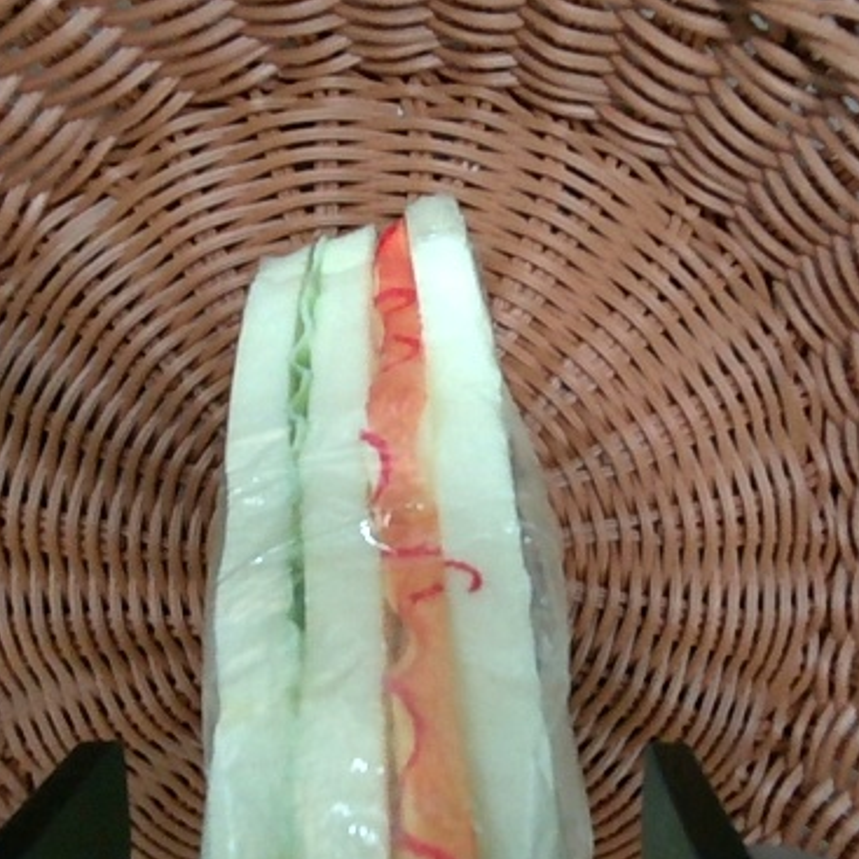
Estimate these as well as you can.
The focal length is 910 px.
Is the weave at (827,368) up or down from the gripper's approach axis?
up
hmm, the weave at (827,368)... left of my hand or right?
right
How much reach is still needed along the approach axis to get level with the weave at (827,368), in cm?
5.5 cm
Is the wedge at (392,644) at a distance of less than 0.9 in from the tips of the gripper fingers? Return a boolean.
false
